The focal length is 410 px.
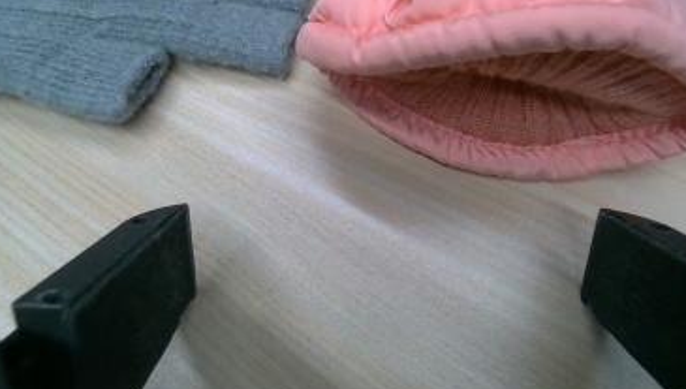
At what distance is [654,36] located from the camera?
0.231 ft

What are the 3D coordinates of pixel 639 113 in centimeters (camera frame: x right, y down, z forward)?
(7.3, -2.0, 9.9)

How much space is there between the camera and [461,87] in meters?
0.106

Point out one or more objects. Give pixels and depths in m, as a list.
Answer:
- pink ski glove (523, 68): 0.086 m

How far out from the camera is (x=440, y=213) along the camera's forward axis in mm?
106

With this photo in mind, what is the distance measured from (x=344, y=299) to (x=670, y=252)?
6.3cm

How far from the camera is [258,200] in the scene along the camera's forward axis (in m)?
0.109

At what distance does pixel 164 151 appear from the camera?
0.116 metres

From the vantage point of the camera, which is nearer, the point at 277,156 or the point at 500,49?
the point at 500,49

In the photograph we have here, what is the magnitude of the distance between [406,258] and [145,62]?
0.096m

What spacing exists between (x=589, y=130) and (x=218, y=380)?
110 mm

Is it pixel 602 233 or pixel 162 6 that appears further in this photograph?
pixel 162 6

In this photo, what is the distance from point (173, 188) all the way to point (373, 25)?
0.220 feet

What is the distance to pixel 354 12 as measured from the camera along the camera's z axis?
89 millimetres

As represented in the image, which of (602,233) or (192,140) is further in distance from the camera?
(192,140)

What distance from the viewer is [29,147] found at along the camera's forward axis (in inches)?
4.61

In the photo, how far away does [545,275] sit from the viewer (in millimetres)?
99

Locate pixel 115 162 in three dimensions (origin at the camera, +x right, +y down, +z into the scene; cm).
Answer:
(-6.4, -0.9, 11.4)
